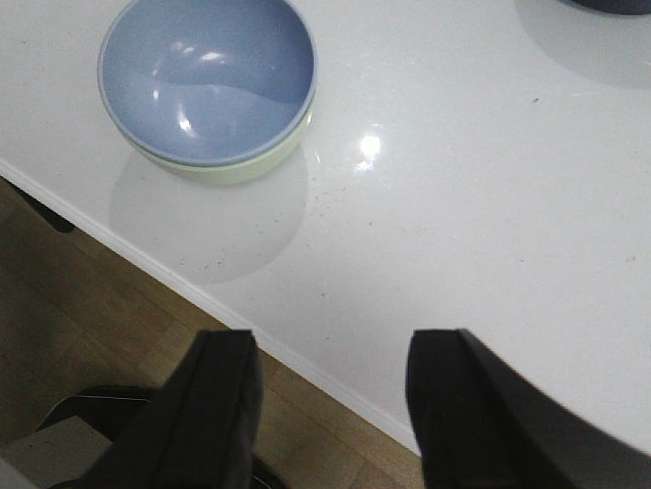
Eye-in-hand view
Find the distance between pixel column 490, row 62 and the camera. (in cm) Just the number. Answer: 40.6
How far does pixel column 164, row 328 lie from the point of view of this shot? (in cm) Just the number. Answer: 108.7
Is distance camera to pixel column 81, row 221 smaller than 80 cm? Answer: Yes.
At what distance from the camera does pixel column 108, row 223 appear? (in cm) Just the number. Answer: 35.1
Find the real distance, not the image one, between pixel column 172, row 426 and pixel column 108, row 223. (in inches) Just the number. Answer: 11.9
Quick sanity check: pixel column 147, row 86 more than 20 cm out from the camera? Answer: Yes.
